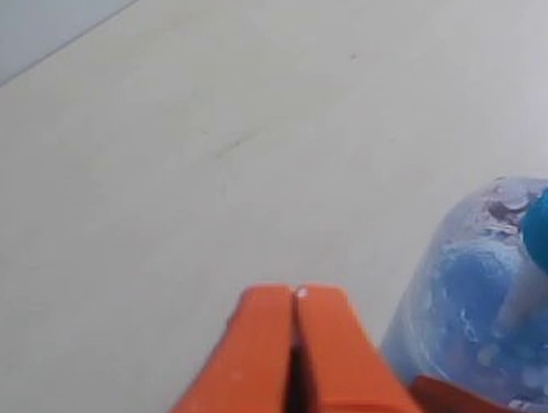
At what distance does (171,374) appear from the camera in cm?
45.0

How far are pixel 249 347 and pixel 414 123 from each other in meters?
0.463

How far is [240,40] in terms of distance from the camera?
0.568 m

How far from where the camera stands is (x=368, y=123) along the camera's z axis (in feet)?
1.774

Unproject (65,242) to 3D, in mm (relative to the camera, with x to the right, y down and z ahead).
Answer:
(-121, 21, 481)

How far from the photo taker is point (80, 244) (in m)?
0.482

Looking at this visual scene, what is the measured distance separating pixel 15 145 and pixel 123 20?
0.121m

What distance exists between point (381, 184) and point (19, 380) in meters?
0.239

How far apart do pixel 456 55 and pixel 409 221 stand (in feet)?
0.473

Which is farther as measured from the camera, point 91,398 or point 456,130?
point 456,130

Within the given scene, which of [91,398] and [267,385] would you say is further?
[91,398]

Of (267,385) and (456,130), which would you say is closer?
(267,385)

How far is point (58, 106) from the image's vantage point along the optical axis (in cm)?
52.7

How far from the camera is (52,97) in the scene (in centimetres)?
53.0

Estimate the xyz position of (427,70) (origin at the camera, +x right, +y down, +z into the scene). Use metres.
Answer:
(0.109, -0.096, 0.568)

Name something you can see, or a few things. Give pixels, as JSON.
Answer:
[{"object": "bottle", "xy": [527, 302]}]

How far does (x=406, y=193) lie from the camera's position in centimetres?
51.6

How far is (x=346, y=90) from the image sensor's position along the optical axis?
553mm
